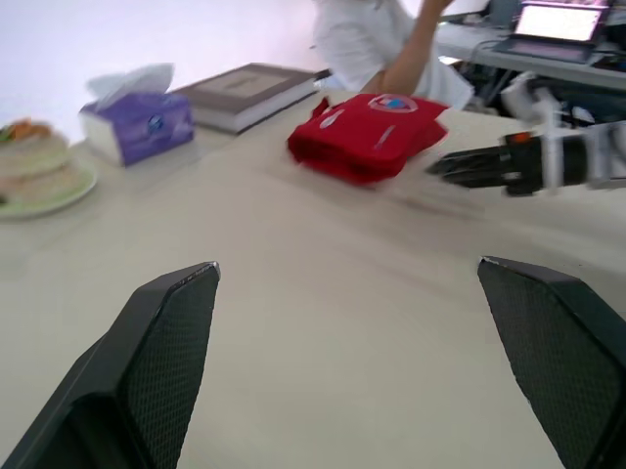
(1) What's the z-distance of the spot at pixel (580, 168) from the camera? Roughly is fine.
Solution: 34 centimetres
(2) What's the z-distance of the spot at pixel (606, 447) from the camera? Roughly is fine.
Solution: 6 centimetres
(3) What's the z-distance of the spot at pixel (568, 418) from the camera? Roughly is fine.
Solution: 7 centimetres
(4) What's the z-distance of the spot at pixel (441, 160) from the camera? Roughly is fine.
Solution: 41 centimetres
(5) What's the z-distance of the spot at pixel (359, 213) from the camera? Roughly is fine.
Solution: 41 centimetres
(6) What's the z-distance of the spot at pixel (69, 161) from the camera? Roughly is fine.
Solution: 41 centimetres
